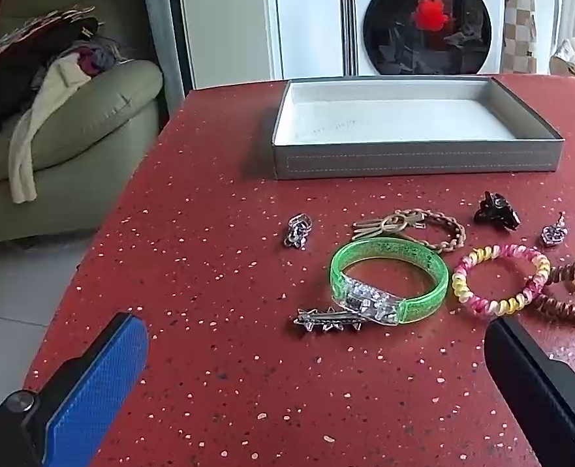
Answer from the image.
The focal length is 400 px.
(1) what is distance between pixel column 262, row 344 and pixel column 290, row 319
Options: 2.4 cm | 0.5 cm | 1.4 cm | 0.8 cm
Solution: 2.4 cm
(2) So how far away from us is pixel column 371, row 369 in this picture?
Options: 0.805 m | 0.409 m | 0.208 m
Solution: 0.208 m
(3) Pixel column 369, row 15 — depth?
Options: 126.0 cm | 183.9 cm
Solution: 126.0 cm
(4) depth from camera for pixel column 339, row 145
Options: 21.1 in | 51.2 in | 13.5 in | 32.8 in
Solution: 13.5 in
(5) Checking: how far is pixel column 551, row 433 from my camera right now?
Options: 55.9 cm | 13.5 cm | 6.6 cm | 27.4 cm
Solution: 6.6 cm
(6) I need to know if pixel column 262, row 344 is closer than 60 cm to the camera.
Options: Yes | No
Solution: Yes
